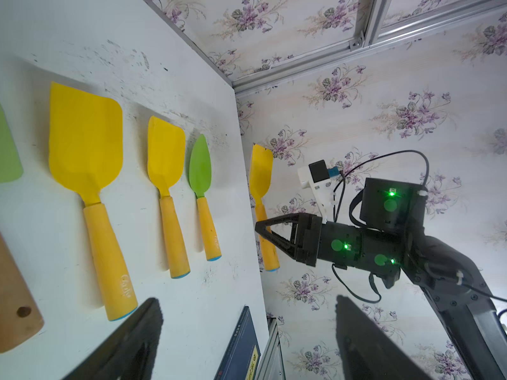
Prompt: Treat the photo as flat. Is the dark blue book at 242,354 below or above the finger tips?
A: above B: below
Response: B

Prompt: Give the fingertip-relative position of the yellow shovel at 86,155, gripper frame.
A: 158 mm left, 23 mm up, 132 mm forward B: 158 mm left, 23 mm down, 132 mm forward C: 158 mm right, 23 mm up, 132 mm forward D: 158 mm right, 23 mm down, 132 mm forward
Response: A

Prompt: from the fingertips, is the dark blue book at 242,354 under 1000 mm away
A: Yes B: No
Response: A

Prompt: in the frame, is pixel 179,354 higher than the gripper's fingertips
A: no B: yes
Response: A

